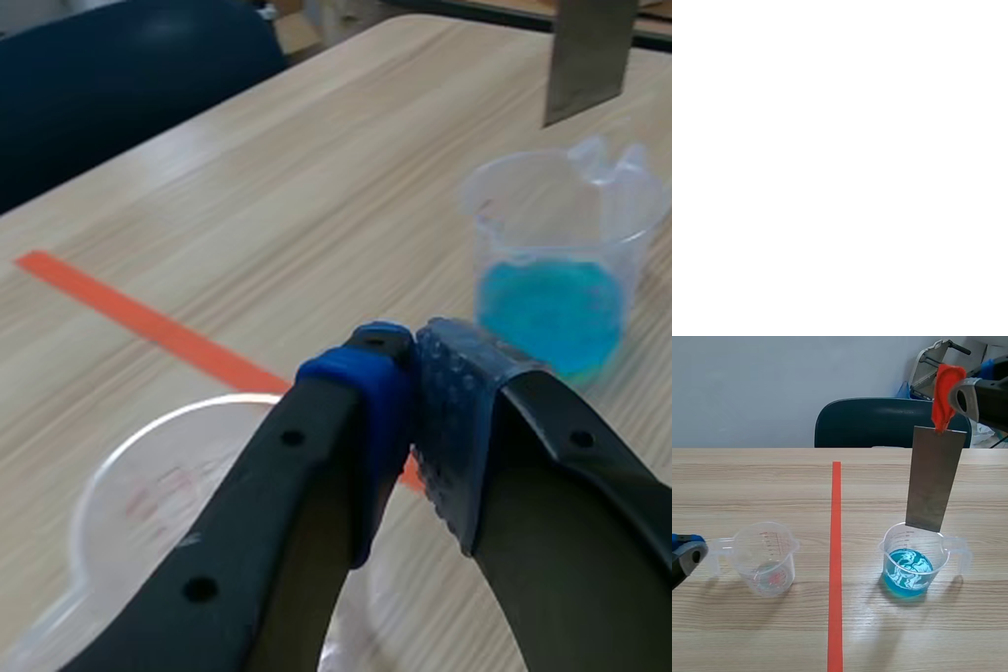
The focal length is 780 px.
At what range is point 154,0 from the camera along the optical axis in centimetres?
73.4

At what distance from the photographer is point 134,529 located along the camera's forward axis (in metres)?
0.268

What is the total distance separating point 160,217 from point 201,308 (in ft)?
0.395

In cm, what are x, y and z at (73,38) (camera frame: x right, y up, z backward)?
(-23.4, 26.7, -69.1)

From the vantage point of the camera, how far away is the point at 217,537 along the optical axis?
0.212ft

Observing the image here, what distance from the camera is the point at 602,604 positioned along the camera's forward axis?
0.227ft

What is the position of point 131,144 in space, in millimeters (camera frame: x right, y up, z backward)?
(-189, 177, -717)

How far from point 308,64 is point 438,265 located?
0.373m

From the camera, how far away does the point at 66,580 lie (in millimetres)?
328

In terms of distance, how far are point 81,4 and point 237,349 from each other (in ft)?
7.541

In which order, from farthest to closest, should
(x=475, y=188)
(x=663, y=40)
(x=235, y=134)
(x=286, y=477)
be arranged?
(x=663, y=40)
(x=235, y=134)
(x=475, y=188)
(x=286, y=477)

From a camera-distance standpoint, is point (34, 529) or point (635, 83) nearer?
point (34, 529)

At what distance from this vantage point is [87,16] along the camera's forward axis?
0.709m

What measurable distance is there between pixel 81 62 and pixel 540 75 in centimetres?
40.8

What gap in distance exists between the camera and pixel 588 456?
0.246ft

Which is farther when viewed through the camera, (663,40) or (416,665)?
(663,40)

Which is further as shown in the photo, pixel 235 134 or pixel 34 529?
pixel 235 134

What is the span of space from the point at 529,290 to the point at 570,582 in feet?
0.944

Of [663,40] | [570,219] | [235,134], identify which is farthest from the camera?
[663,40]

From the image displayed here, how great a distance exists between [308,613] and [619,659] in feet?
0.092

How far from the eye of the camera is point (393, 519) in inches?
13.06

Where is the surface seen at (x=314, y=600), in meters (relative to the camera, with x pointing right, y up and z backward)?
(-0.002, -0.026, -0.076)

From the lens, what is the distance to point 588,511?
70 millimetres
